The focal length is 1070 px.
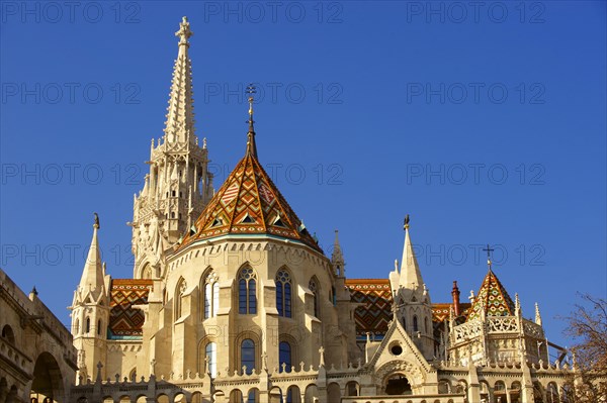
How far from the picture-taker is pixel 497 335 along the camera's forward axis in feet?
182

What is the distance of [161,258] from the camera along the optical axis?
7644 cm

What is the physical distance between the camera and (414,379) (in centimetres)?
4919

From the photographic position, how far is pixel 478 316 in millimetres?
56719

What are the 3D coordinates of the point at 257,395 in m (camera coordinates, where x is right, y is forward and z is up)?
(-2.11, 48.88, -8.89)

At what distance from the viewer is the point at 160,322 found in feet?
194

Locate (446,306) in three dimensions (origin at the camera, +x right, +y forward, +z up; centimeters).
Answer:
(893, 6662, -657)

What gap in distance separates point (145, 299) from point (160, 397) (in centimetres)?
1461

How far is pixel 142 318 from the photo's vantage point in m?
64.2

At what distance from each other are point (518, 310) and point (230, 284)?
15085 millimetres

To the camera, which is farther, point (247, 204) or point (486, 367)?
point (247, 204)

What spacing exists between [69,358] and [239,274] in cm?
1088

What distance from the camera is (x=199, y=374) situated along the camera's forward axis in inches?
2073

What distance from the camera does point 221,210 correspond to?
59.9 m

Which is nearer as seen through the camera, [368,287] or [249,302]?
[249,302]

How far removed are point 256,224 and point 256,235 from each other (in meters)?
0.93

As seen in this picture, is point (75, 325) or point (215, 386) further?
point (75, 325)

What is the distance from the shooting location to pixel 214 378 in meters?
50.0

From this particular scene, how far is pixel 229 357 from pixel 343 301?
1022 cm

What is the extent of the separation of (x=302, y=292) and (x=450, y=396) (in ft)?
41.6

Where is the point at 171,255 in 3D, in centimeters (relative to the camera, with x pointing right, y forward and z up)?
(-756, 6112, -307)
